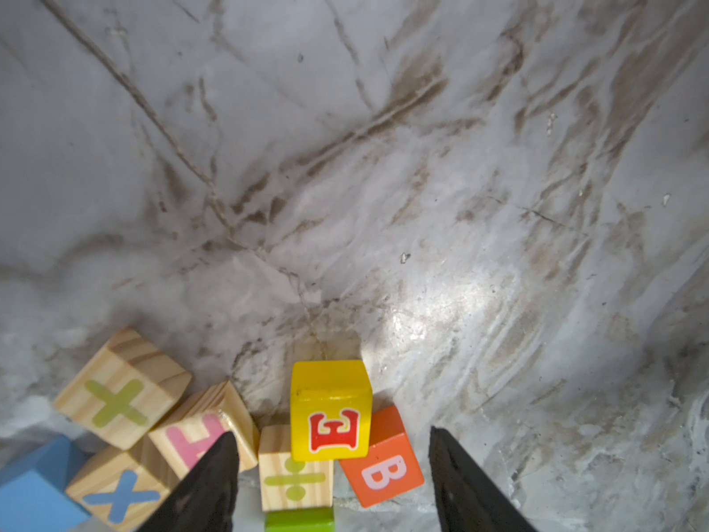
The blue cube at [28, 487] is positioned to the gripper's left.
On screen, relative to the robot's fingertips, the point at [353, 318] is higher.
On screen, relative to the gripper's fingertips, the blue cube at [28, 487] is lower.
